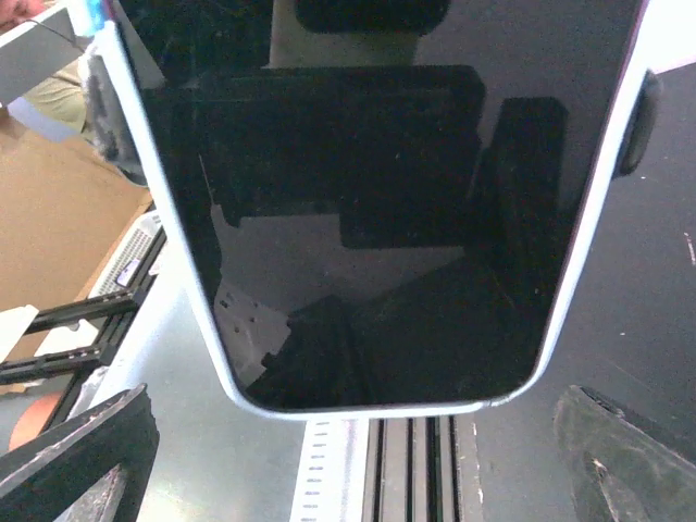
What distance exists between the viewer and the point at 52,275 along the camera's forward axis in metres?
1.667

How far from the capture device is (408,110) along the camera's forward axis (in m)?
0.068

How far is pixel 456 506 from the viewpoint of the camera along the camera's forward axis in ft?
1.119

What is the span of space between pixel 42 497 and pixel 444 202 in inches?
3.10

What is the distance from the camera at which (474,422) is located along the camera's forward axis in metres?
0.379

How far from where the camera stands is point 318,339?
0.095 m

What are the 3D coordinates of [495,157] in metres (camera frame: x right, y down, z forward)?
(0.026, -0.018, 0.072)

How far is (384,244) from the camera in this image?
8.2 cm

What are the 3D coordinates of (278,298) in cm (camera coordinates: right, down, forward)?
(-1.3, 0.7, 8.9)

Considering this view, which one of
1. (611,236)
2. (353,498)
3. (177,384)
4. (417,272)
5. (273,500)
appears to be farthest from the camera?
(177,384)

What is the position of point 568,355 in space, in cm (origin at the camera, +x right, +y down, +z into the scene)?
(20.4, 8.4, 38.3)

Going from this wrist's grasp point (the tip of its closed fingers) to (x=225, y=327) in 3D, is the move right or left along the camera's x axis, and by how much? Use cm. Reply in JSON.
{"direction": "left", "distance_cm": 2.8}

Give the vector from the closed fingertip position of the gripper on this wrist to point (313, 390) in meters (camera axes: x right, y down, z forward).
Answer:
(-0.010, -0.002, 0.007)

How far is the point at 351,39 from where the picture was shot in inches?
2.47

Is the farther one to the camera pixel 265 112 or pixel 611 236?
pixel 611 236

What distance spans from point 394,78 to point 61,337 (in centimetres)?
90.0

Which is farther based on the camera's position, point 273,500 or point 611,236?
point 611,236

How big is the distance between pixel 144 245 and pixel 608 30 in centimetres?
117.1

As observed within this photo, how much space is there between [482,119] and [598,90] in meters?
0.018

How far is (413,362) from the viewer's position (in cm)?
9.9

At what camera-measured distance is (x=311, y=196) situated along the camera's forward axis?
7.6 centimetres

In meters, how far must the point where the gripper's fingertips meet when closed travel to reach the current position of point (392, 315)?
0.023

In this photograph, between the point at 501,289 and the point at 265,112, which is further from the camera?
the point at 501,289

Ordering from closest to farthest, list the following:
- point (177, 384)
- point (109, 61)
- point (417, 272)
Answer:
point (109, 61) < point (417, 272) < point (177, 384)

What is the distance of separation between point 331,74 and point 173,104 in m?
0.025

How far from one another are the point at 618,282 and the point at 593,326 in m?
0.057

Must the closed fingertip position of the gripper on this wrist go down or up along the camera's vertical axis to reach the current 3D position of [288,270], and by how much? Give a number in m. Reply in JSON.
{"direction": "up", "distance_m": 0.032}
